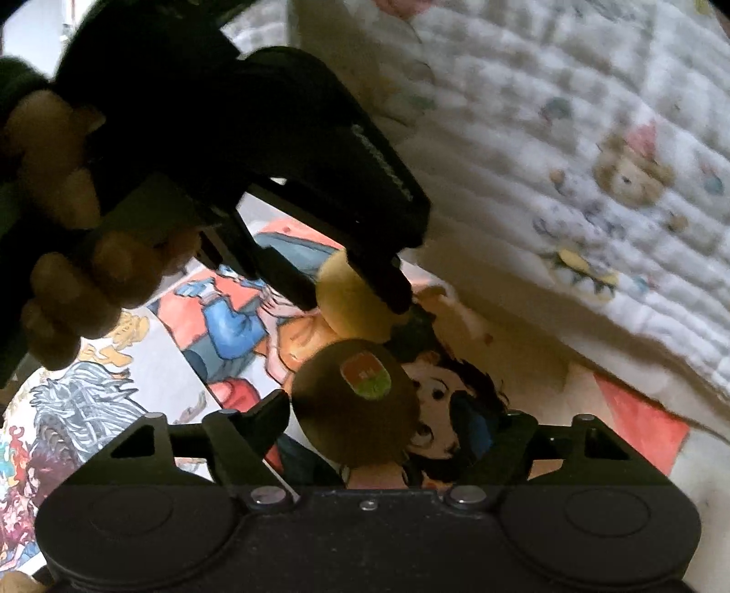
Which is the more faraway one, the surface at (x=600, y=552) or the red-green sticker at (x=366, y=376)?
the red-green sticker at (x=366, y=376)
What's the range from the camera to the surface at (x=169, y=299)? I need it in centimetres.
24.3 centimetres
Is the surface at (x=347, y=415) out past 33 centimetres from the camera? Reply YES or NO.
NO
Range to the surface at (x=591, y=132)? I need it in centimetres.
8.8 centimetres
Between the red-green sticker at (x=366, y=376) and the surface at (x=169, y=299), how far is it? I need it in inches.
7.6 inches
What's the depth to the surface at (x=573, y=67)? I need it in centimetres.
7.6 centimetres
